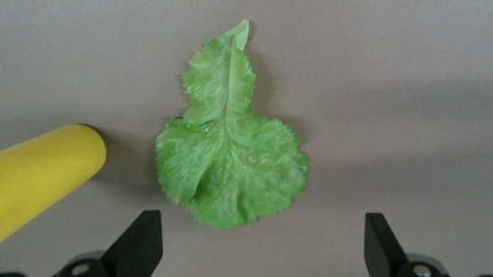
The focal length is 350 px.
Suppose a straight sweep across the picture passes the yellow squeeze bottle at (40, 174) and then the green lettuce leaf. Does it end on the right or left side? right
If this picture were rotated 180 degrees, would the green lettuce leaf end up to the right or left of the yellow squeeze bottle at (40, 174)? left
